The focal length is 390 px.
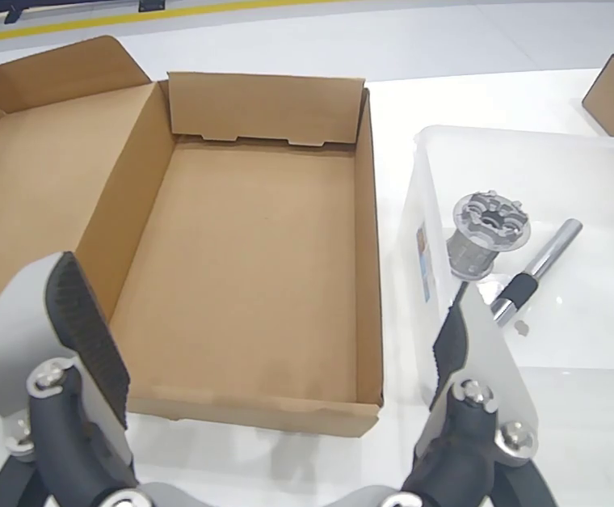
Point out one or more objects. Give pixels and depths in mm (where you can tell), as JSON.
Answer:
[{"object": "steel rod", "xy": [541, 266], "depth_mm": 355}, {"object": "clear bin", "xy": [543, 141]}, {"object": "toothed hub", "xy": [488, 230], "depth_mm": 317}]

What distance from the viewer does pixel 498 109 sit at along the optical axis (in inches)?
19.34

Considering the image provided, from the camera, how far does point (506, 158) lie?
13.80 inches

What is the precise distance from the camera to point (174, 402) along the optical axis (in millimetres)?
217

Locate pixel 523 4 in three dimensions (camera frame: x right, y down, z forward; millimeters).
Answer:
(950, -1097, 1827)

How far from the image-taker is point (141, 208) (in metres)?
0.357

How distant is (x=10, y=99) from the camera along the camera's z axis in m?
0.393

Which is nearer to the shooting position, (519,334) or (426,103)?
(519,334)

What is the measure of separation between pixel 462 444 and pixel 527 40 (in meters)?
1.970

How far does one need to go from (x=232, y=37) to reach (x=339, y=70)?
470 millimetres

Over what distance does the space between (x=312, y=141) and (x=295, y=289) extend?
16.8 cm

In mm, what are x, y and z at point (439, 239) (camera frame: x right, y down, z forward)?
(87, -9, 275)

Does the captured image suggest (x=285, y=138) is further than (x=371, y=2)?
No

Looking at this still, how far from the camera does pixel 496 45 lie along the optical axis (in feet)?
5.234

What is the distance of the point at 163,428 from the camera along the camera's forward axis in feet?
0.853

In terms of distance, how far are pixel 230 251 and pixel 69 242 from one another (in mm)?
138

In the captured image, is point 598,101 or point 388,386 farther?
point 598,101

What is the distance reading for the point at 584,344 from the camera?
12.83 inches
